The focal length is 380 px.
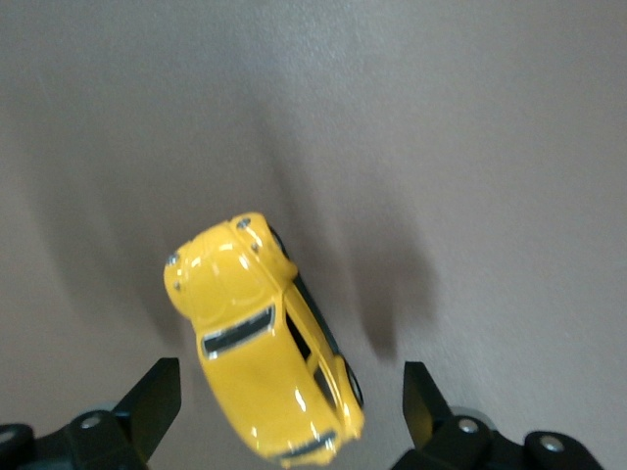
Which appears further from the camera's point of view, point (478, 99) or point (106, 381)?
point (106, 381)

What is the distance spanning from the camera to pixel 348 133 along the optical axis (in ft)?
0.48

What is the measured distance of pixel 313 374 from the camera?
137mm

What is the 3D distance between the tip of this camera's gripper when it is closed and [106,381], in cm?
8.4

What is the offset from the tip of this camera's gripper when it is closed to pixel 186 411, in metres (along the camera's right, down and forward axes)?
(-0.048, 0.015, 0.004)

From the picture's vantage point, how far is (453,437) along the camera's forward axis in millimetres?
100

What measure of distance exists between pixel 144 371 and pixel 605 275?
0.20 metres

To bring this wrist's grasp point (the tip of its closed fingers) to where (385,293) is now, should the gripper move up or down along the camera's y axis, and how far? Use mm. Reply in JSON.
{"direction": "up", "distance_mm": 40}

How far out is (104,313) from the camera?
16.4 centimetres

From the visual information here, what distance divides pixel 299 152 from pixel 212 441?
0.13m

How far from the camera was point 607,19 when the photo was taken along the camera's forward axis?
13.7cm

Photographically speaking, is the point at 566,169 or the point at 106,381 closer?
the point at 566,169

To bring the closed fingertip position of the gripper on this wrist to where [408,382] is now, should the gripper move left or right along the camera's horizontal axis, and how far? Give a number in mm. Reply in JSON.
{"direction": "right", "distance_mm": 44}

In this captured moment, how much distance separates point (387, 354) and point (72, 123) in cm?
16.1

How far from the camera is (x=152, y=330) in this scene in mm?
164

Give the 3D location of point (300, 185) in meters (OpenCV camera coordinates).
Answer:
(-0.006, -0.021, 0.152)

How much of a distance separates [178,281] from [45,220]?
7.4cm

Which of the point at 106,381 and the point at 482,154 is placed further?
the point at 106,381

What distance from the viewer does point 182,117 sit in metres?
0.15

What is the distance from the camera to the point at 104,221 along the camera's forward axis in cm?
15.8

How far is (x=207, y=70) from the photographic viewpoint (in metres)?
0.15

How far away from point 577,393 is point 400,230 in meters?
0.10

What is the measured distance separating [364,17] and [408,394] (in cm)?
14.3

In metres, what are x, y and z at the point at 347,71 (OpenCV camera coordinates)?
(0.012, -0.064, 0.144)

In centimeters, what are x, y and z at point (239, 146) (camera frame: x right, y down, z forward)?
(-3.1, -3.7, 15.1)
